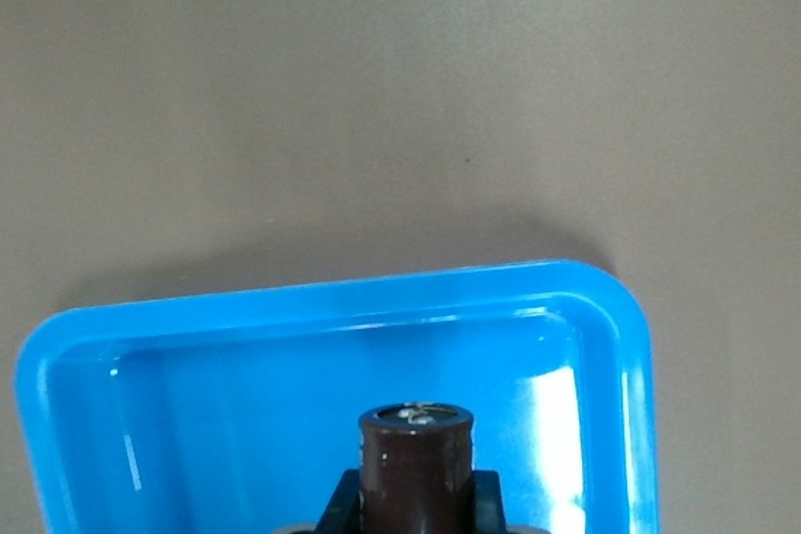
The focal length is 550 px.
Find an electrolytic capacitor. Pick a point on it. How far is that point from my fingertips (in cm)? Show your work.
Where the fingertips would meet: pixel (419, 521), depth ≈ 16.4 cm
Electrolytic capacitor: pixel (413, 490), depth ≈ 12.6 cm
Ahead = object depth - fingertip depth = 12.6 - 16.4 = -3.8 cm
Right of the fingertips ≈ 0.1 cm
Down from the fingertips ≈ -2.2 cm
Total distance = √(ahead² + right² + down²) = √((-3.8)² + 0.1² + (-2.2)²) = 4.4 cm
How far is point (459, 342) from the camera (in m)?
0.241
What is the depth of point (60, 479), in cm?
23.5
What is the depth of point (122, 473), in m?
0.258
